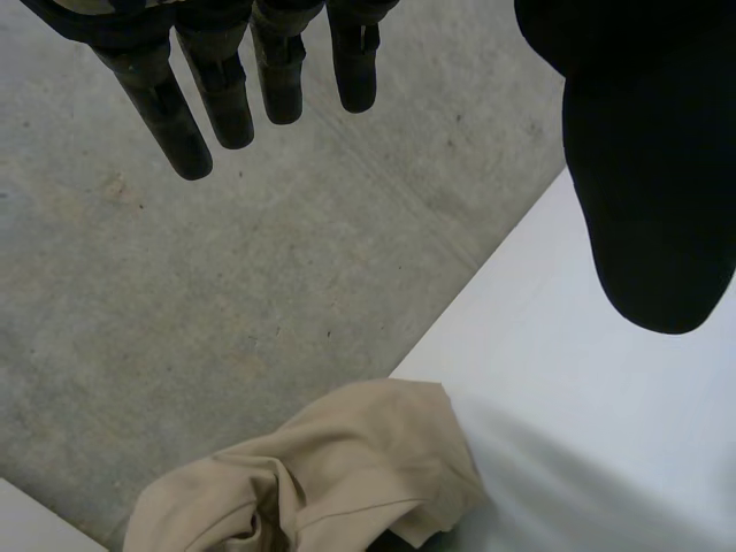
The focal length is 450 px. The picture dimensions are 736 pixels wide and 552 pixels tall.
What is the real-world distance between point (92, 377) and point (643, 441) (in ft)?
1.821

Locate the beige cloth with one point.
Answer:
(334, 477)

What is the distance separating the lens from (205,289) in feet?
1.825

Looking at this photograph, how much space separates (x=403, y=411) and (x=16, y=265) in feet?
1.547

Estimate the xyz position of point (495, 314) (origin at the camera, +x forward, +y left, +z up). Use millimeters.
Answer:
(498, -139, -38)

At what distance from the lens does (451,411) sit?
390 millimetres

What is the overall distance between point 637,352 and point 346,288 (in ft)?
1.215

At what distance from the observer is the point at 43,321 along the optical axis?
20.26 inches

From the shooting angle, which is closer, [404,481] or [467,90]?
[404,481]

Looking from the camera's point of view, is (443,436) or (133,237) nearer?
(443,436)

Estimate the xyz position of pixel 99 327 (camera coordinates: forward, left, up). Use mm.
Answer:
(529, 318, -56)

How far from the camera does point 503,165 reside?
2.139 ft

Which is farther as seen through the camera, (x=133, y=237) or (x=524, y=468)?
(x=133, y=237)

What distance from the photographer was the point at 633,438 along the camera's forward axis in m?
0.250

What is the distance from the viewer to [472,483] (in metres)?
0.266

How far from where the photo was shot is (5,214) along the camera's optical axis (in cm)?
50.3

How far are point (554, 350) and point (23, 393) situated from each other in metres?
0.570

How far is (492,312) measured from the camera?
1.666ft
